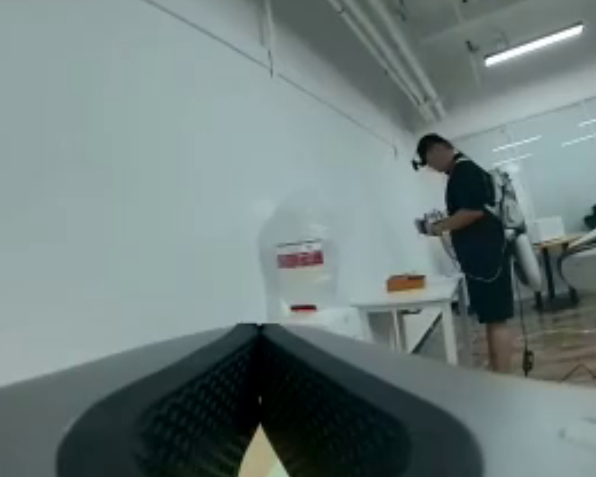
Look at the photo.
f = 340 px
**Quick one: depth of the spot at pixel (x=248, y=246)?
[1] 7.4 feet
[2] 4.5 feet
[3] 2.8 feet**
2

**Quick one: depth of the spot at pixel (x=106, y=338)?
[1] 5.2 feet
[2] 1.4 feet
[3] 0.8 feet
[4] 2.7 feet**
4

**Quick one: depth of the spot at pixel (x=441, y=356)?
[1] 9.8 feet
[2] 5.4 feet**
1

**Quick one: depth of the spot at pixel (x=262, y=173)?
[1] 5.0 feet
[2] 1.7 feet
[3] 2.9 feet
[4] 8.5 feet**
1

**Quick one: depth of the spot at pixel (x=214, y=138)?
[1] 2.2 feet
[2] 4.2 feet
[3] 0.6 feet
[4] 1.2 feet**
2

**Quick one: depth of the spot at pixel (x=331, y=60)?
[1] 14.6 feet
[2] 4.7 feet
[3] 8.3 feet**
3

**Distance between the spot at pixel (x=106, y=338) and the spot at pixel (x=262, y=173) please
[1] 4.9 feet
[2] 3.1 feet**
2

